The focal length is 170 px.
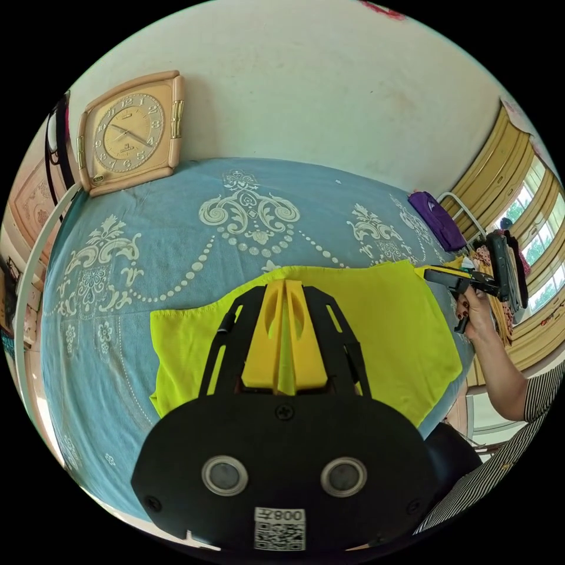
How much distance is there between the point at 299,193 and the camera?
45.3 centimetres

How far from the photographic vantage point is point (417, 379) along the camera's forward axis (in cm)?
25.9

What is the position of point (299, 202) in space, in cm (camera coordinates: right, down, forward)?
(4.1, -24.3, 43.3)

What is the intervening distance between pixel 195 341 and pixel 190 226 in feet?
0.812

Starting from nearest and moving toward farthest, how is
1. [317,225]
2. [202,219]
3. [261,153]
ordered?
[202,219]
[317,225]
[261,153]

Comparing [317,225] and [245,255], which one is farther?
[317,225]

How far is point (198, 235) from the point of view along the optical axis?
12.04 inches

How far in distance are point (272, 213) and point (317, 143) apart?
46.7cm

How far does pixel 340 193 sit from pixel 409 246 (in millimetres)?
324

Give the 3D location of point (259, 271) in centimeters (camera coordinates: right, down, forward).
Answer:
(-4.7, -3.1, 30.4)

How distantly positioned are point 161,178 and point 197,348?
1.729 ft

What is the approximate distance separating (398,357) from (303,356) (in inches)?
12.70

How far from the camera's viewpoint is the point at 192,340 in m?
0.204

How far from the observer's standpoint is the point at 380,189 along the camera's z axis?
2.266 ft

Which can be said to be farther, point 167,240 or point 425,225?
point 425,225

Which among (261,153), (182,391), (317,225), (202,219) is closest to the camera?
(182,391)

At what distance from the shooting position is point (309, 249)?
0.360m

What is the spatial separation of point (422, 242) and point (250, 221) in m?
0.716

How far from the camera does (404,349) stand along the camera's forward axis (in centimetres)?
28.6

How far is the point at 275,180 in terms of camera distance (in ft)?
1.500

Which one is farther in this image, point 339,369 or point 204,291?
point 204,291

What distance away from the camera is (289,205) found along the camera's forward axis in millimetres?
416

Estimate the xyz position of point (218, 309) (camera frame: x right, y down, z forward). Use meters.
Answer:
(-0.099, 0.033, 0.234)
